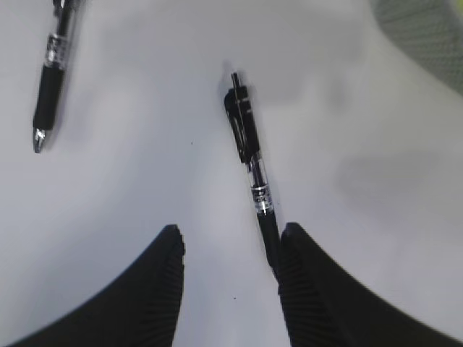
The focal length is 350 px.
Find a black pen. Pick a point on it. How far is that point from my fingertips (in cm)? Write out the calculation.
Where the fingertips would meet: pixel (229, 234), depth ≈ 12.1 cm
Black pen: pixel (236, 101), depth ≈ 21.9 cm
Forward = object depth - fingertip depth = 21.9 - 12.1 = 9.8 cm
Right of the fingertips ≈ 0.4 cm
Down from the fingertips ≈ -6.1 cm
Straight-line distance = √(forward² + right² + down²) = √(9.8² + 0.4² + (-6.1)²) = 11.6 cm
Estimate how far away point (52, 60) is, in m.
0.210
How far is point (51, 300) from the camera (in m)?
0.245
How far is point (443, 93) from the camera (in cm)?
23.3
